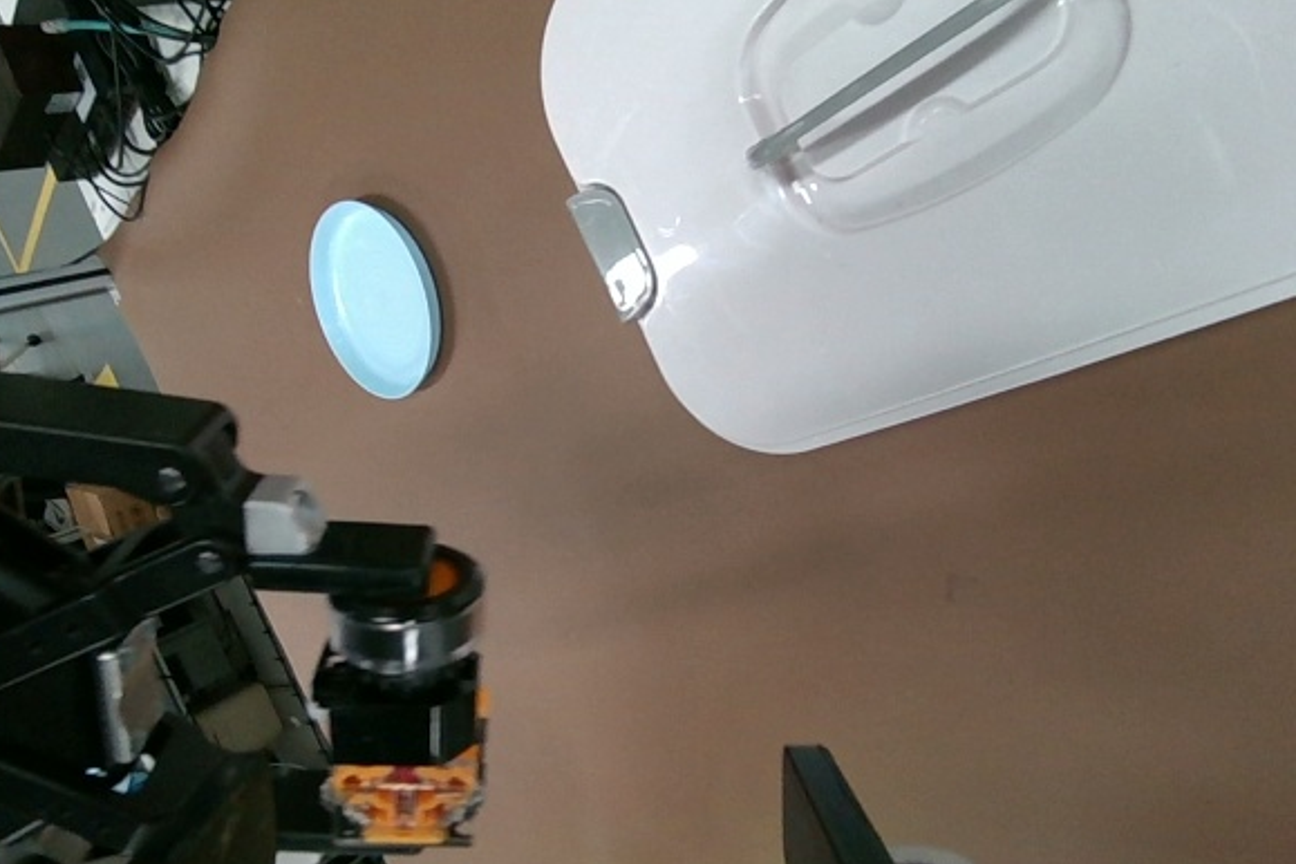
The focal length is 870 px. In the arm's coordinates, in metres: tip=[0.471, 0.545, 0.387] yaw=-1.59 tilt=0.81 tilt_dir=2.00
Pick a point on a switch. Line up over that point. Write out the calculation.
Switch: at (408, 692)
Spot straight below the gripper: (990, 404)
Offset right in the image: about -0.131 m
Offset up in the image: about -0.097 m
Image right, in the arm's axes = (cos(yaw), sin(yaw)) = (cos(-1.59), sin(-1.59)) = (-0.019, -1.000)
Image up, in the arm's axes = (-sin(yaw), cos(yaw)) = (1.000, -0.019)
Move = offset right * image right + offset up * image up = -0.131 * (-0.019, -1.000) + (-0.097) * (1.000, -0.019) = (-0.095, 0.133) m
New position = tip + move = (0.471, 0.545) + (-0.095, 0.133) = (0.376, 0.678) m
Distance to move = sqrt((-0.095)^2 + 0.133^2) = 0.163 m
Lined up to begin with (within 0.02 m)? 0.163 >= 0.02, so no
